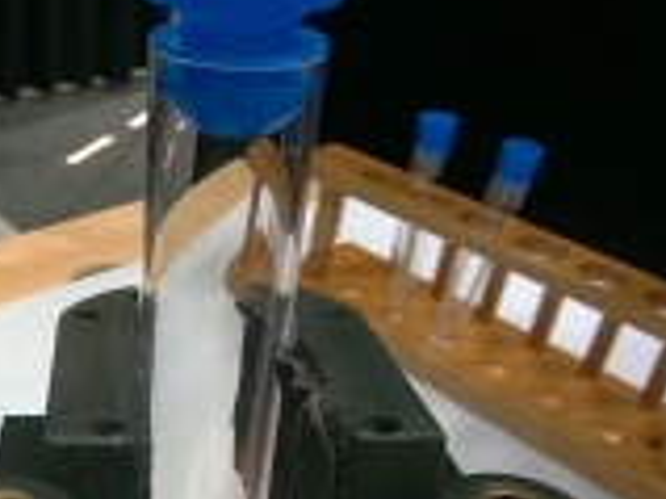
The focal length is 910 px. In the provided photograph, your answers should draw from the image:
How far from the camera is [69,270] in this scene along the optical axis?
0.56 meters

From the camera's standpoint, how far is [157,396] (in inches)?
3.15

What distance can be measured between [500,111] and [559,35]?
0.378 feet

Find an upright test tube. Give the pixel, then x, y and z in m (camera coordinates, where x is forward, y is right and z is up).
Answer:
[215, 400], at (0.081, -0.011, -0.014)

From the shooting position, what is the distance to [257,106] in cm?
7.0

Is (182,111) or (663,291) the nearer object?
(182,111)

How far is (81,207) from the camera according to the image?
79.59 inches

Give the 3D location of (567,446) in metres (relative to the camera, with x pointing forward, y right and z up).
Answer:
(0.441, 0.103, -0.090)

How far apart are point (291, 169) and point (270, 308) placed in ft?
0.04

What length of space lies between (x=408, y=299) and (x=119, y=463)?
459mm

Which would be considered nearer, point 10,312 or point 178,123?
point 178,123

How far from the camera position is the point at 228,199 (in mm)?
74

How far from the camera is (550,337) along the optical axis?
1.759ft

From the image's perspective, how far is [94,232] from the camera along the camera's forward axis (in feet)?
2.00

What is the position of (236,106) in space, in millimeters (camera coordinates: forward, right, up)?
(70, -7, 11)

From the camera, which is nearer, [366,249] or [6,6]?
[366,249]

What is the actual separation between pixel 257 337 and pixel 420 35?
125.4cm

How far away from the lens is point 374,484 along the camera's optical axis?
76 mm
